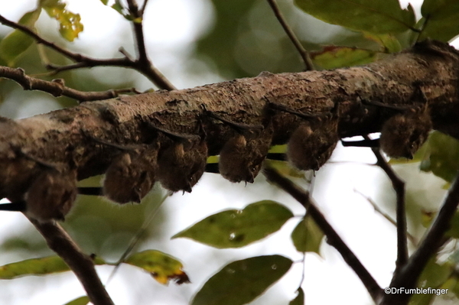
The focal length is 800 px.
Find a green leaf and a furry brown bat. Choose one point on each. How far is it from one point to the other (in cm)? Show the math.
Green leaf: pixel (239, 225), depth ≈ 58.6 cm
Furry brown bat: pixel (243, 150), depth ≈ 46.5 cm
Gap across the image ≈ 5.4 cm
Depth gap = 58.6 - 46.5 = 12.1 cm
Distance = √(gap across the image² + depth gap²) = √(5.4² + 12.1²) = 13.3 cm
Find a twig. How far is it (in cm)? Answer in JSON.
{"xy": [398, 208], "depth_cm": 59.9}
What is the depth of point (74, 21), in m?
0.64
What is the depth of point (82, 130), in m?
0.42
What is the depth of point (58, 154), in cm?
40.5
